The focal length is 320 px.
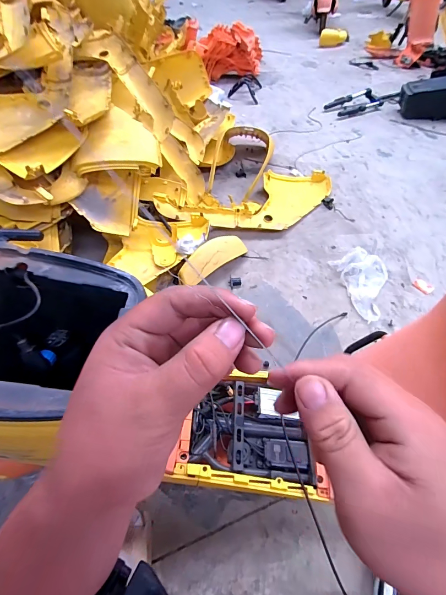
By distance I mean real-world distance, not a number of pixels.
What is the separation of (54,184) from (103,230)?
236 millimetres

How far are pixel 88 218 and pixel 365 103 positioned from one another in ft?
6.093

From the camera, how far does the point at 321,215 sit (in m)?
1.414

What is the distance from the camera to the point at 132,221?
1.195 m

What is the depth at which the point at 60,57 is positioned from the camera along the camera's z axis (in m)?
1.119

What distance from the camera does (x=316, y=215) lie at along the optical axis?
141.9 centimetres

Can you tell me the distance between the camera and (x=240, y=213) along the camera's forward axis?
53.73 inches

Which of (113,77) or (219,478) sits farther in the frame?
(113,77)

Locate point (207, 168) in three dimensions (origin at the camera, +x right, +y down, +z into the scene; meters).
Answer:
(-0.071, -0.601, 1.483)

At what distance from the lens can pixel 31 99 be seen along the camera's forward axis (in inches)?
43.91

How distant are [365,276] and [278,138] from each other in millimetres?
1101

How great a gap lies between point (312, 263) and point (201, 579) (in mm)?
1005

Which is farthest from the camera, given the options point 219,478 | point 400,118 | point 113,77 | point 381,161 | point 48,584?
point 400,118

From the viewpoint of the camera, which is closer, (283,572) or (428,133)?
(283,572)

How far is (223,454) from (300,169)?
1.443 meters

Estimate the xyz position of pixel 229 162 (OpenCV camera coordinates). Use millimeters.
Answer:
(33, -705, 1655)

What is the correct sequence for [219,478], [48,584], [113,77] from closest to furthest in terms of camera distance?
[48,584] < [219,478] < [113,77]

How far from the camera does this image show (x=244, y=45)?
2.280m

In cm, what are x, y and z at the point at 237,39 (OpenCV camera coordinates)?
(10.2, -187.5, 230.8)

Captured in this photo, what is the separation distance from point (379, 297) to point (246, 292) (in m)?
0.476

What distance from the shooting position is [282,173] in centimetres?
159.4

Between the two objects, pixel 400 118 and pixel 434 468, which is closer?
pixel 434 468

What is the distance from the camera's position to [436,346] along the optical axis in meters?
0.523
